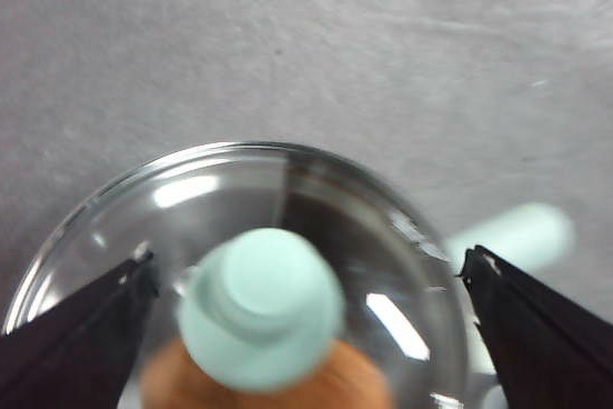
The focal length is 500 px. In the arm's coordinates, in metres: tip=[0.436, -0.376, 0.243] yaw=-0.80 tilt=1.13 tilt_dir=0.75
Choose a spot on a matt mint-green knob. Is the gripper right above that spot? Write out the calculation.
Matt mint-green knob: pixel (263, 308)
Going straight down, the gripper lands at: (310, 318)
Offset right in the picture ≈ -0.013 m
Offset up in the picture ≈ -0.001 m
Picture right, in the arm's axes = (cos(yaw), sin(yaw)) = (cos(-0.80), sin(-0.80)) = (0.697, -0.717)
Picture up, in the arm's axes = (-sin(yaw), cos(yaw)) = (0.717, 0.697)
Move = offset right × picture right + offset up × picture up = -0.013 × (0.697, -0.717) + (-0.001) × (0.717, 0.697) = (-0.010, 0.009) m
Target = tip + move = (0.436, -0.376) + (-0.010, 0.009) = (0.426, -0.367) m
Distance to move = √((-0.010)² + 0.009²) = 0.013 m
Lined up (within 0.02 m)? 0.013 < 0.02, so yes
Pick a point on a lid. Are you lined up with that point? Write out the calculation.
Lid: pixel (241, 265)
Going straight down, the gripper lands at: (310, 318)
Offset right in the picture ≈ -0.020 m
Offset up in the picture ≈ 0.008 m
Picture right, in the arm's axes = (cos(yaw), sin(yaw)) = (cos(-0.80), sin(-0.80)) = (0.697, -0.717)
Picture up, in the arm's axes = (-sin(yaw), cos(yaw)) = (0.717, 0.697)
Move = offset right × picture right + offset up × picture up = -0.020 × (0.697, -0.717) + 0.008 × (0.717, 0.697) = (-0.008, 0.020) m
Target = tip + move = (0.436, -0.376) + (-0.008, 0.020) = (0.428, -0.356) m
Distance to move = √((-0.008)² + 0.020²) = 0.022 m
Lined up (within 0.02 m)? 0.022 ≥ 0.02, so no
